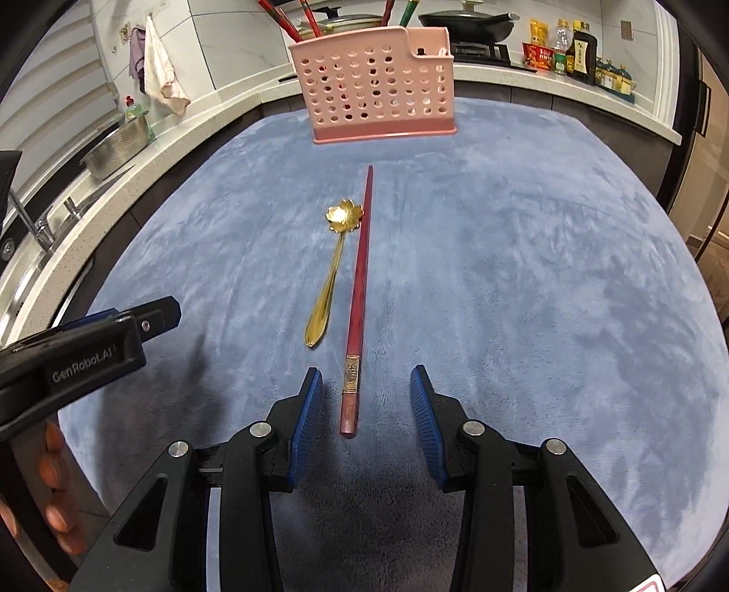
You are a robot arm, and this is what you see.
The camera sees the spot at [438, 439] at a depth of 7.7 centimeters.
In camera coordinates, the spot at [345, 408] has a depth of 12.5 centimeters.
Along the camera's viewing axis, the spot at [471, 405] is 12.0 centimeters out.
The distance between the lens and the spot at [435, 389] is 12.8 centimeters.
